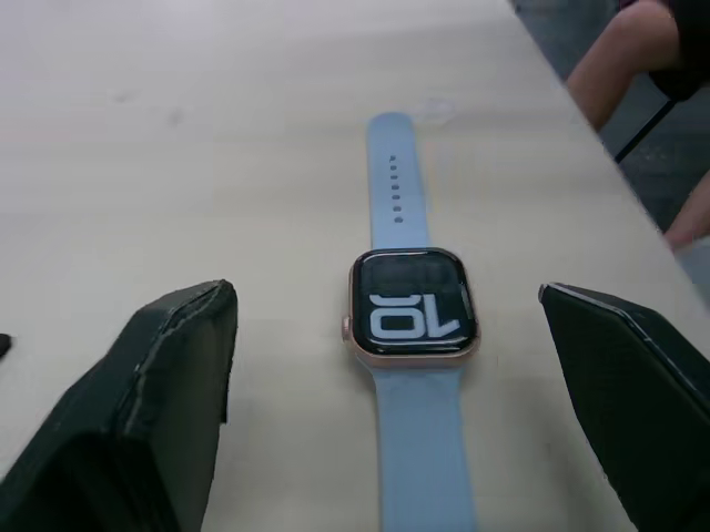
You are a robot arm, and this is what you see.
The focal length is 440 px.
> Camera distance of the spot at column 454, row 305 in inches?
4.6
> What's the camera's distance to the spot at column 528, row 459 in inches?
3.7
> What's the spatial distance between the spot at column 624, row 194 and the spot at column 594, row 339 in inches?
4.4
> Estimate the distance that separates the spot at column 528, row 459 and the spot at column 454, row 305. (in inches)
1.6
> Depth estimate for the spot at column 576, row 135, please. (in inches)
7.7
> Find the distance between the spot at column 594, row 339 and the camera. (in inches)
3.1
